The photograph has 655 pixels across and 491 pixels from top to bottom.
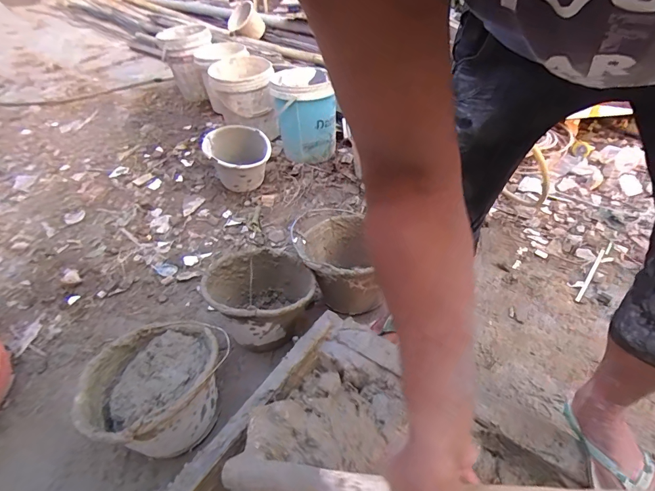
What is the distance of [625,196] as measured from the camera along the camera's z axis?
1381mm

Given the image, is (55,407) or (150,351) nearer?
(150,351)

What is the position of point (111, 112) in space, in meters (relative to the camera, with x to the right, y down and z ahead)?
(-1.400, -0.867, 2.499)

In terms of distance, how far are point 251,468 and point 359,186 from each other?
1.252m

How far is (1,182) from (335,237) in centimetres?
179.1

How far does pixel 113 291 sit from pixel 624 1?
4.866 ft

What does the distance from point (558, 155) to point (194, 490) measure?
1.714 meters

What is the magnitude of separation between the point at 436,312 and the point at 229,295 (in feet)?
2.942

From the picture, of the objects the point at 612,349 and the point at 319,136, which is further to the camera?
the point at 319,136

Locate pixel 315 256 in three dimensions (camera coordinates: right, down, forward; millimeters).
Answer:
(-36, 34, 1177)

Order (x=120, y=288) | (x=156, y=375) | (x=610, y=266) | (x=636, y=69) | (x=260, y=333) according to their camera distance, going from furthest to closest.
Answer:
1. (x=120, y=288)
2. (x=610, y=266)
3. (x=260, y=333)
4. (x=156, y=375)
5. (x=636, y=69)

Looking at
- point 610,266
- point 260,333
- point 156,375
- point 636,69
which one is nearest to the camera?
point 636,69

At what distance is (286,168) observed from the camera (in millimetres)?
1795

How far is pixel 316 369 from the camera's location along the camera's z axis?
36.68 inches

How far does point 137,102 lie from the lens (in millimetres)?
2506

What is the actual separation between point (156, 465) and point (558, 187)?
5.385 ft

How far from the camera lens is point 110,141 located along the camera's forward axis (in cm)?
212.3

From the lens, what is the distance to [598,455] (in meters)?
0.652

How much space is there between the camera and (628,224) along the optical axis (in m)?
1.269

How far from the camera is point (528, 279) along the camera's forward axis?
1.179 meters

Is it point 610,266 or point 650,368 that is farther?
point 610,266

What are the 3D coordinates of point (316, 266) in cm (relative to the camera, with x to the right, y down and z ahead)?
(-2.8, 5.7, 102.0)

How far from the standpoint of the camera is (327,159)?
1.806 m
